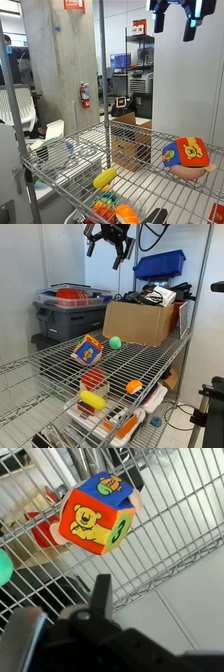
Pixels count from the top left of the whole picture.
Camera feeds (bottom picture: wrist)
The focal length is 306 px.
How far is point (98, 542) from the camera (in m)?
0.443
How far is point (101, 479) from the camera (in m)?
0.469
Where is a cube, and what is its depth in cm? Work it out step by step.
Location: (96, 515)
Edge pixels: (76, 545), (120, 478)
Size in the image = √((120 - 76)² + (545 - 478)²) = 80 px
True size ≈ 12.5 cm
Distance from the camera = focal length · true size / size in the image = 306 · 12.5 / 80 = 47.8 cm
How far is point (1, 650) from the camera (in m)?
0.097
